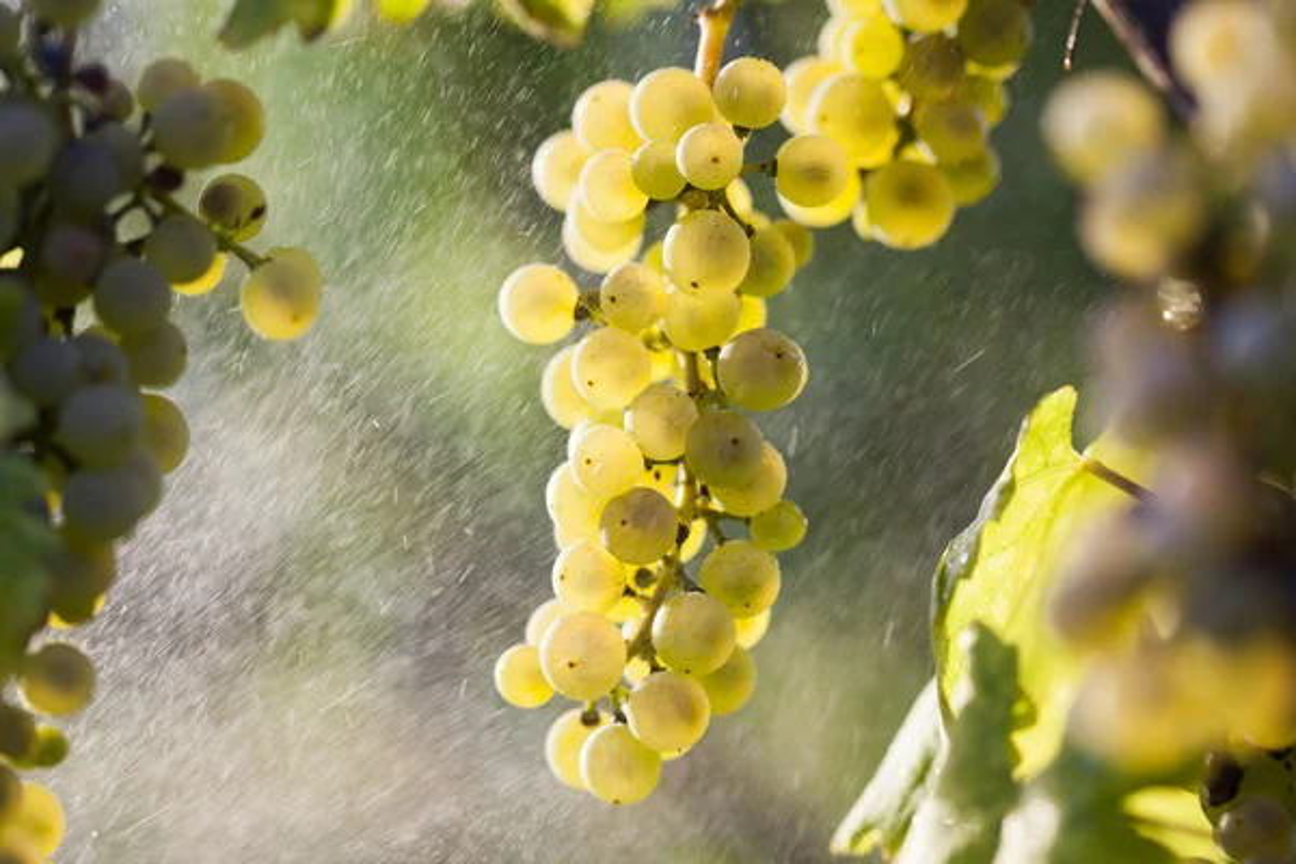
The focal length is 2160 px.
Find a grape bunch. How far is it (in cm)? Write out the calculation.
Position in the image: (664, 415)
Opposite edges: (625, 798), (709, 39)
Span in the image = √((709 - 625)² + (798 - 39)²) = 764 px
Actual span ≈ 13.4 cm
Depth = focal length · actual span / span in the image = 2160 · 13.4 / 764 = 37.9 cm
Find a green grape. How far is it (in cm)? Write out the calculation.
Position in the image: (1102, 124)
Opposite edges: (1044, 135), (1163, 111)
Span in the image = √((1163 - 1044)² + (135 - 111)²) = 121 px
Actual span ≈ 1.4 cm
Depth = focal length · actual span / span in the image = 2160 · 1.4 / 121 = 25.0 cm
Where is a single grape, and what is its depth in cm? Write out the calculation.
Position in the image: (582, 655)
Opposite edges: (577, 612), (588, 698)
Span in the image = √((588 - 577)² + (698 - 612)²) = 87 px
Actual span ≈ 1.5 cm
Depth = focal length · actual span / span in the image = 2160 · 1.5 / 87 = 37.2 cm
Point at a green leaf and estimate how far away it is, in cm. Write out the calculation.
Position in the image: (895, 785)
Opposite edges: (858, 854), (934, 679)
Span in the image = √((934 - 858)² + (854 - 679)²) = 191 px
Actual span ≈ 3.6 cm
Depth = focal length · actual span / span in the image = 2160 · 3.6 / 191 = 40.7 cm
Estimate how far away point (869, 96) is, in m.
0.39
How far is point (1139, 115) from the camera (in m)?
0.24
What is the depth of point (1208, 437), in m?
0.24
